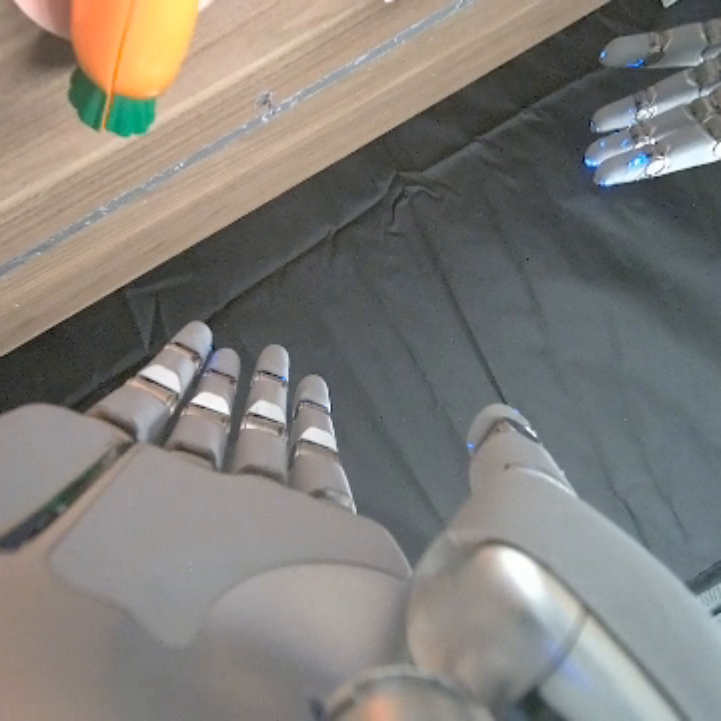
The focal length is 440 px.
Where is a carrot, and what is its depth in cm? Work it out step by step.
Location: (131, 49)
Edges: (77, 67), (179, 69)
Size in the image = √((179 − 77)² + (69 − 67)²) = 102 px
Physical size ≈ 3.4 cm
Depth = focal length × physical size / size in the image = 440 × 3.4 / 102 = 14.7 cm
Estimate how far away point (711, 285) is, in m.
0.649
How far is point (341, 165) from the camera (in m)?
0.603
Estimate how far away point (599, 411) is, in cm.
65.9
